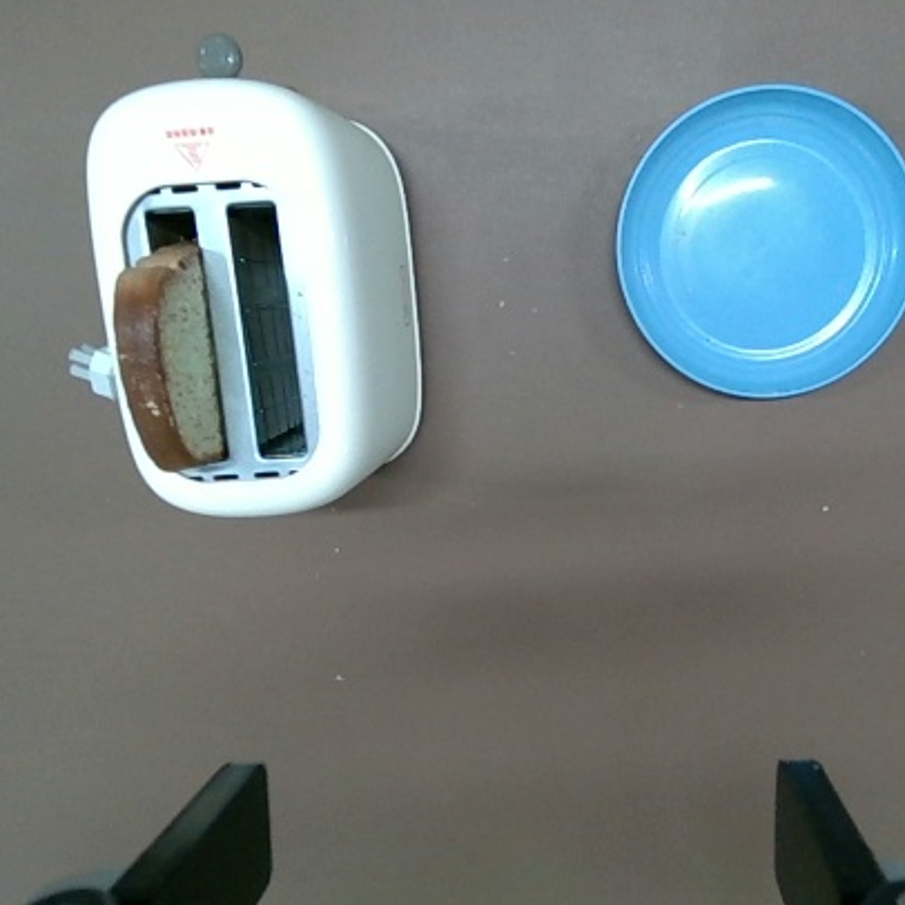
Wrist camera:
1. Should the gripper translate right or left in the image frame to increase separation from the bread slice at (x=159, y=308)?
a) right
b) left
a) right
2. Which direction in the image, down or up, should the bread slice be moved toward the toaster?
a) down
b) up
b) up
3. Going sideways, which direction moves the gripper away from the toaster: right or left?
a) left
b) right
b) right
